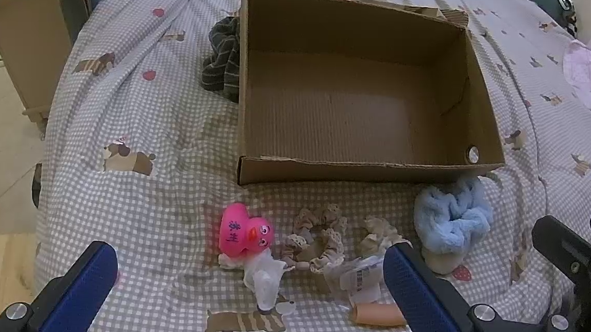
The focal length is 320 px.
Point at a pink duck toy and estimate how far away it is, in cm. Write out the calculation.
Location: (243, 237)
Opposite edges: (219, 231), (273, 231)
Size in the image = 273 - 219 = 54 px
Physical size: about 4.2 cm
Distance = focal length * physical size / size in the image = 320 * 4.2 / 54 = 24.9 cm
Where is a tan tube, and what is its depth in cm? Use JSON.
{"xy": [375, 314], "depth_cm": 22.5}
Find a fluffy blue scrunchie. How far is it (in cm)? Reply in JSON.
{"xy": [447, 219], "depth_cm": 26.1}
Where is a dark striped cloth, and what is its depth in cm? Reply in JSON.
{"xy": [220, 69], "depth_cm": 41.4}
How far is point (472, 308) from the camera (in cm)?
6.2
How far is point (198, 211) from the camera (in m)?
0.287
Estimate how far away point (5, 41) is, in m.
0.693
